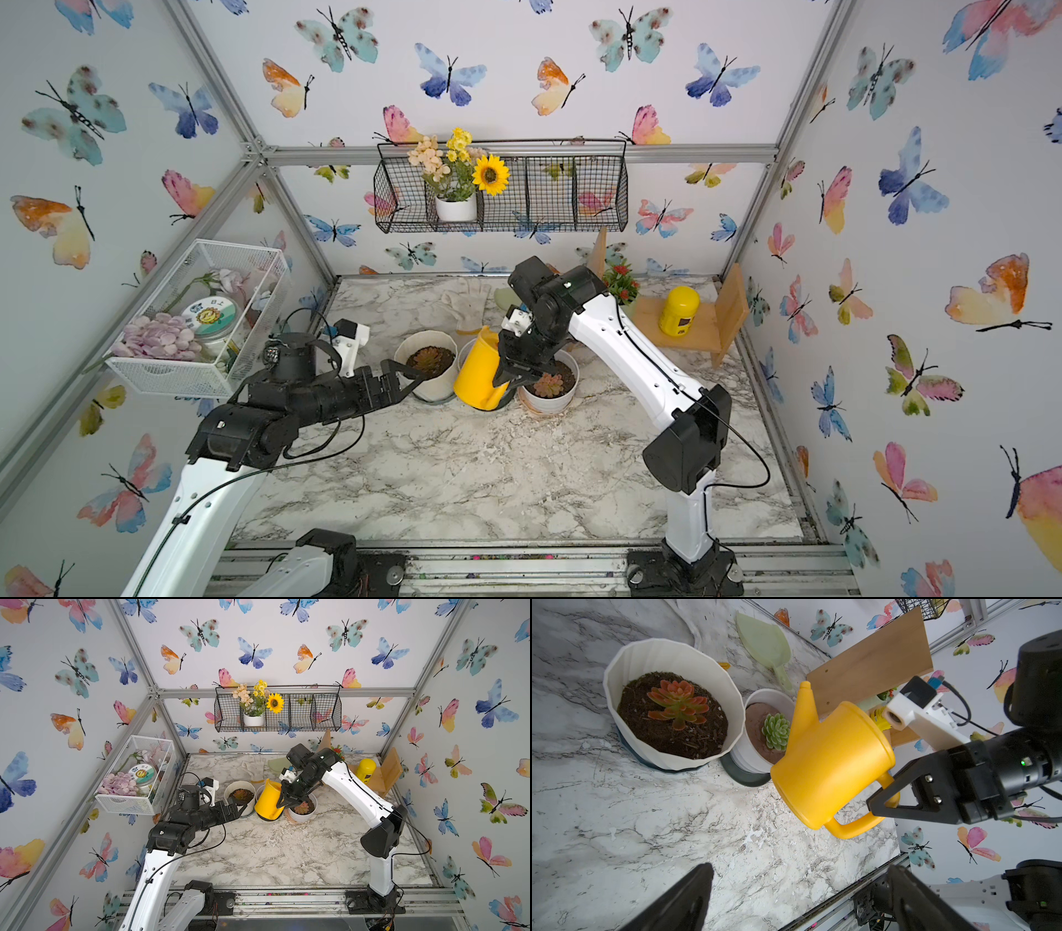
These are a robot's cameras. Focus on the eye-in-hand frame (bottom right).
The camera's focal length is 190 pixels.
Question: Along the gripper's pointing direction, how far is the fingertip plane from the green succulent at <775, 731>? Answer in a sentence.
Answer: Along the gripper's pointing direction, the green succulent at <775, 731> lies ahead of the fingertips by 24.2 cm.

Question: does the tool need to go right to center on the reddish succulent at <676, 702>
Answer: no

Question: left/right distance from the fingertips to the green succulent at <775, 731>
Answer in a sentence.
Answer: Compared with the fingertips, the green succulent at <775, 731> sits off to the side by 4.0 cm left.

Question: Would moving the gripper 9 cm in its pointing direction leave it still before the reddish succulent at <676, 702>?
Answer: yes

